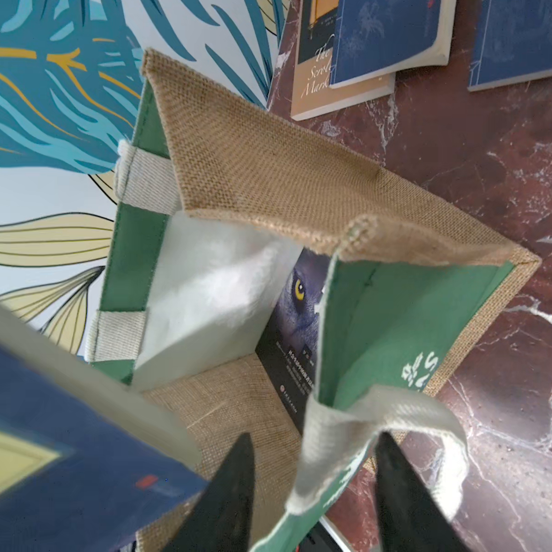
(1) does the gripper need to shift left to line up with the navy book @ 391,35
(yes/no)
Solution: no
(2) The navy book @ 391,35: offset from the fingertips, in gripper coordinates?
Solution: 7.6 centimetres to the right, 14.6 centimetres up, 30.8 centimetres forward
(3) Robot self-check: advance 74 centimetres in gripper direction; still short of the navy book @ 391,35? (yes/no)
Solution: no
